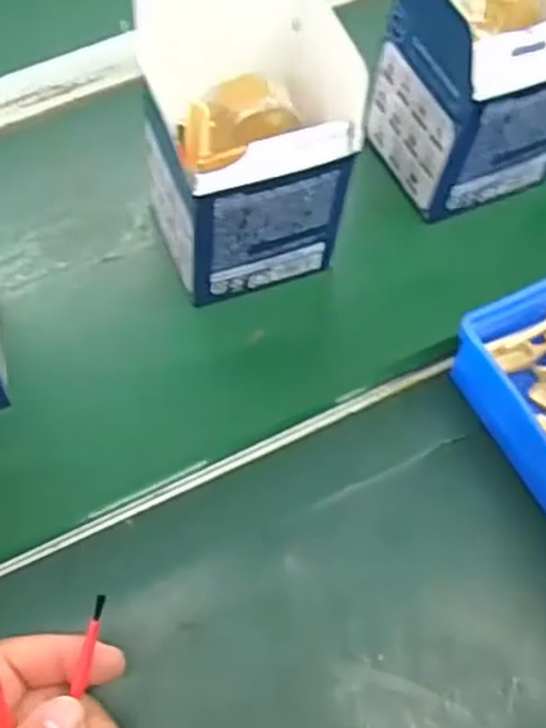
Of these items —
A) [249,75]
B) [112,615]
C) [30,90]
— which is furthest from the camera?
[30,90]

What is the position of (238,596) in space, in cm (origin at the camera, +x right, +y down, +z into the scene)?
(-1.6, 10.7, 37.1)

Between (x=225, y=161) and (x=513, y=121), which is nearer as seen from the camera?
(x=225, y=161)

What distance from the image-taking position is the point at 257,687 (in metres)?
0.355

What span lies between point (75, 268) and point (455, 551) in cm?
25.2

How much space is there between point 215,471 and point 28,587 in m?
0.104

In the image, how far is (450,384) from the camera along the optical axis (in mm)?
440

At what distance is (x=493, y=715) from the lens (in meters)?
0.355

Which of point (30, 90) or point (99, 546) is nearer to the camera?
point (99, 546)

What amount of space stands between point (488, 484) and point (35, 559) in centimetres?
21.8

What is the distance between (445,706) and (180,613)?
0.122 metres

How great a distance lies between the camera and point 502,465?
409mm

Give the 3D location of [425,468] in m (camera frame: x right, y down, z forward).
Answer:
(0.073, 0.051, 0.405)

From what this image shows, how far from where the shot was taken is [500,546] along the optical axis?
388 millimetres

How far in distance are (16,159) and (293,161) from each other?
7.39 inches

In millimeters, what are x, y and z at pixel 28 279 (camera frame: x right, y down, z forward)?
(-136, -46, 451)

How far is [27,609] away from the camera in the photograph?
1.191ft

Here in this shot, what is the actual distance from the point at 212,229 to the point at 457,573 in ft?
0.645

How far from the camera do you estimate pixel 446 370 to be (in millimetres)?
435

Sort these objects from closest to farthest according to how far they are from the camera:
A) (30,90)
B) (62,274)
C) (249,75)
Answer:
(249,75) < (62,274) < (30,90)

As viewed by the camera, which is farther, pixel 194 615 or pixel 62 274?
pixel 62 274

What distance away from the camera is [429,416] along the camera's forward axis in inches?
16.80

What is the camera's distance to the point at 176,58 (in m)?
0.390
